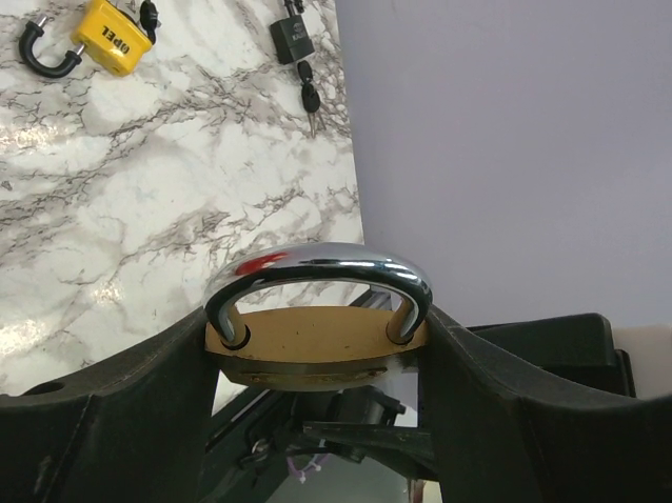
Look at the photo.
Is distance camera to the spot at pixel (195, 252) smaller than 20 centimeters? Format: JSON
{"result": false}
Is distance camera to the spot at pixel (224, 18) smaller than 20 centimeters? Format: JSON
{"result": false}
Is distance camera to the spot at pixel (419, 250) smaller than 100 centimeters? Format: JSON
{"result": true}
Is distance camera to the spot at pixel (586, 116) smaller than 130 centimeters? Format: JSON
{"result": true}
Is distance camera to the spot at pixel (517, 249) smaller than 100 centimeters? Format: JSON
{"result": true}
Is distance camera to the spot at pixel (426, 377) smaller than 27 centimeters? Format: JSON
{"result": true}
